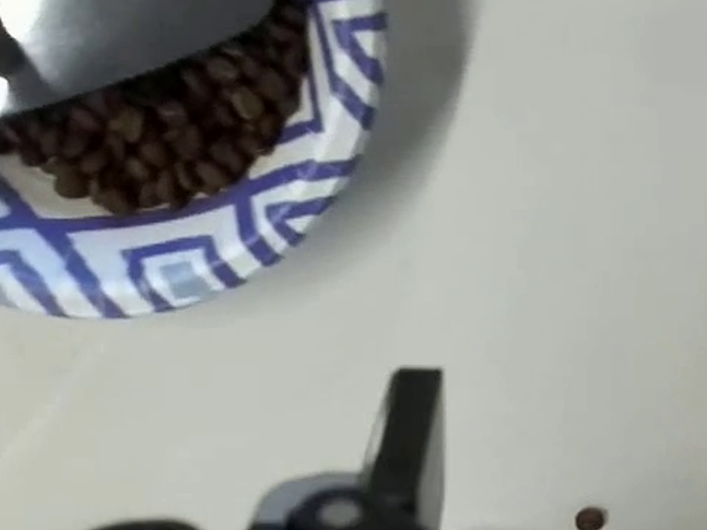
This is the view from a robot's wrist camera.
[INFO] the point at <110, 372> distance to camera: 0.34 meters.
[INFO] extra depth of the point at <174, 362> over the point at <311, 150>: 0.06 meters.
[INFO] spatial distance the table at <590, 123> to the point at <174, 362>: 0.15 meters.
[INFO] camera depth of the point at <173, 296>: 0.29 meters.
